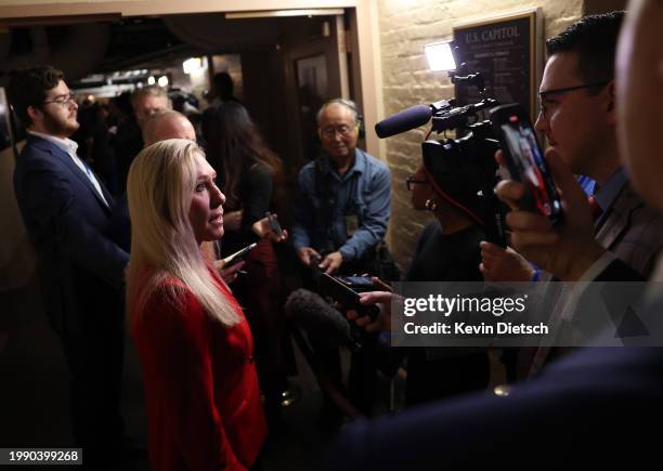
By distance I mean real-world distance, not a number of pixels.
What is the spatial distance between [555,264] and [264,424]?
49.9 inches

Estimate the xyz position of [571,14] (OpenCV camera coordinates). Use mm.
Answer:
(901, -829, 2053)

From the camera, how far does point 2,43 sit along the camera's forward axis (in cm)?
518

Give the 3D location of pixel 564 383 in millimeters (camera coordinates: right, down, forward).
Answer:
(140, 89, 327)

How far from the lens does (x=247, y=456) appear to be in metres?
1.60

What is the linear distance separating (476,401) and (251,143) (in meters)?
2.62

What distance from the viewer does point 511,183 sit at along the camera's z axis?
2.33ft

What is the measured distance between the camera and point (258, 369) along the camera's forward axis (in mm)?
2740

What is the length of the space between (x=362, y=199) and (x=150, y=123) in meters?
1.14

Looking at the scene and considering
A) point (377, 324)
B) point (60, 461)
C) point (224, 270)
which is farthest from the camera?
point (60, 461)

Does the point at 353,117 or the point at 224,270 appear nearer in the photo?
the point at 224,270

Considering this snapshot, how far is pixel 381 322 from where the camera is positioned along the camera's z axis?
166cm

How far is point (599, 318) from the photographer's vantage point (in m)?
0.74

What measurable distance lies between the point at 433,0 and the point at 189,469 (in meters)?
2.50

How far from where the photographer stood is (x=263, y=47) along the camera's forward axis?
16.5 feet

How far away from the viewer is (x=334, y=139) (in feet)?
9.62

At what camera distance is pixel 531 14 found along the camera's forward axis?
2.20 metres

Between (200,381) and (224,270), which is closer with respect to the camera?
(200,381)

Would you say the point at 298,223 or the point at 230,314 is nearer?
the point at 230,314

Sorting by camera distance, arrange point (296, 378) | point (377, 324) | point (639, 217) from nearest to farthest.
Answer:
point (639, 217)
point (377, 324)
point (296, 378)

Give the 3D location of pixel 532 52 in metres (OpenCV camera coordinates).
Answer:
(0.82, -0.74, 2.22)

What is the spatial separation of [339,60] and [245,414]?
2570 mm

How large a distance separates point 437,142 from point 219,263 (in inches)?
42.8
